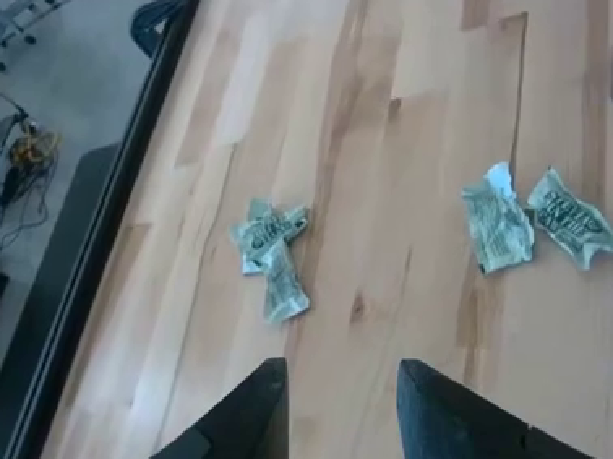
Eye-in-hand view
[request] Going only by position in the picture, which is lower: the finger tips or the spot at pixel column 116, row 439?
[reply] The spot at pixel column 116, row 439
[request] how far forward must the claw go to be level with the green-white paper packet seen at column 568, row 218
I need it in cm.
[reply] About 15.4 centimetres
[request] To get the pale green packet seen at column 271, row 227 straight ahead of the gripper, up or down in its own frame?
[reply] Down
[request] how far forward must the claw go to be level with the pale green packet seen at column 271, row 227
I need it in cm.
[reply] About 25.8 centimetres
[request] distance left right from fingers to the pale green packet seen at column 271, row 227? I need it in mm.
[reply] 28 millimetres to the left
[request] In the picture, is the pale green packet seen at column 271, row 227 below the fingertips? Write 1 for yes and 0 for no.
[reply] 0
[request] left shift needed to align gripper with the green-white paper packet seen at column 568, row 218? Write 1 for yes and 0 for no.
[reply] 0
